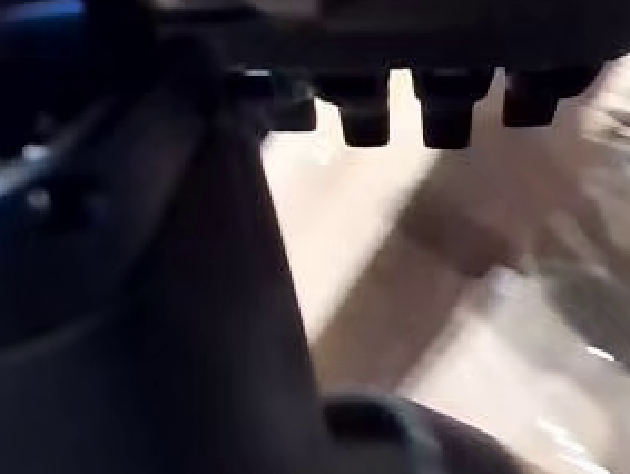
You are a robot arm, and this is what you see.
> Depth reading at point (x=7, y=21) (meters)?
0.051 m.
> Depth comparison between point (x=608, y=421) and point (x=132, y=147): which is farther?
Point (x=608, y=421).
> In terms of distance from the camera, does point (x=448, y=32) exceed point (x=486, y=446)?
No.
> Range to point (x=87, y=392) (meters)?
0.053 m.
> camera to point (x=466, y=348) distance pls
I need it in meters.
0.186 m.
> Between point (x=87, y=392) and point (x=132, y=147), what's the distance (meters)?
0.019 m.
